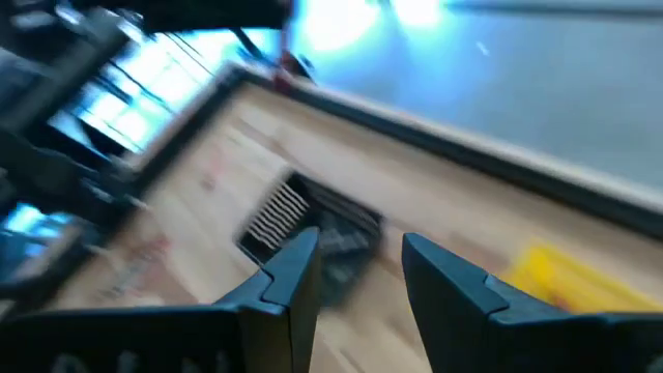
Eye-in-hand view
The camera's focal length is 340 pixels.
how much behind the spot at <415, 116> is the spot at <536, 148>
A: 138.4 centimetres
B: 81.7 centimetres
B
What is the depth value of the spot at <65, 289>?
A: 28.6 centimetres
B: 59.5 centimetres
B
distance from camera to the spot at <461, 47>?
A: 95.9 centimetres
B: 30.6 centimetres
C: 54.2 centimetres
D: 169.8 centimetres
D
Which is at less depth: the spot at <55, 190> or the spot at <175, 150>?
A: the spot at <55, 190>
B: the spot at <175, 150>
A
Estimate the distance that separates the spot at <536, 148> and the spot at <175, 150>.
A: 53.1 centimetres
B: 183.2 centimetres
C: 80.2 centimetres
D: 121.2 centimetres
D
